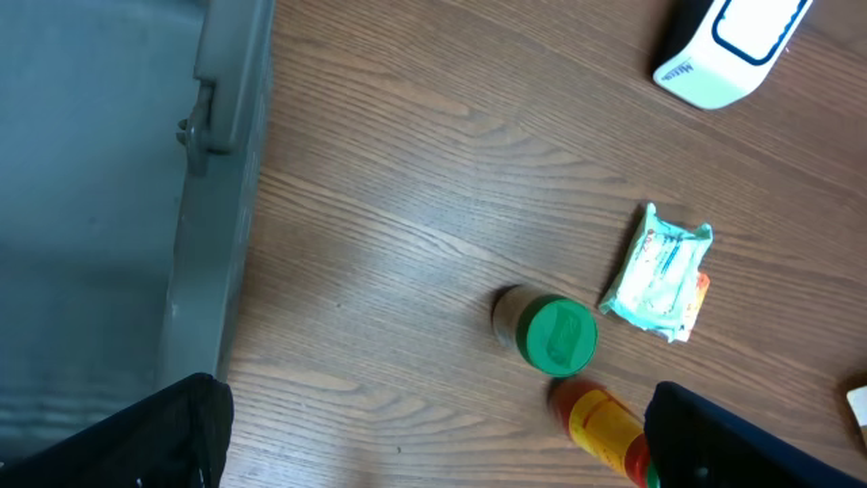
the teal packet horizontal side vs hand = Right.
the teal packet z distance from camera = 44.2 centimetres.
